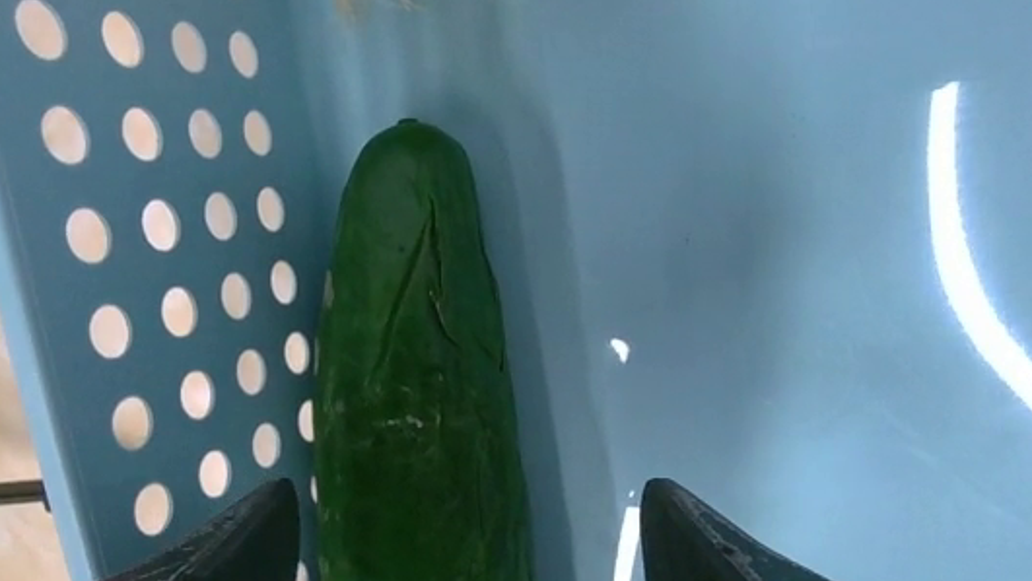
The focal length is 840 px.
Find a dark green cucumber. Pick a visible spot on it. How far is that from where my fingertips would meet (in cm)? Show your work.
Where the fingertips would meet: pixel (469, 495), depth ≈ 14.9 cm
Dark green cucumber: pixel (426, 519), depth ≈ 16.3 cm
Ahead = object depth − fingertip depth = 16.3 − 14.9 = 1.4 cm
Right of the fingertips ≈ -0.9 cm
Down from the fingertips ≈ 0.7 cm
Total distance = √(ahead² + right² + down²) = √(1.4² + (-0.9)² + 0.7²) = 1.8 cm
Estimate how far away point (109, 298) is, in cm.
13.2
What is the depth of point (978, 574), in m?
0.17
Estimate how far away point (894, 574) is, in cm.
17.3
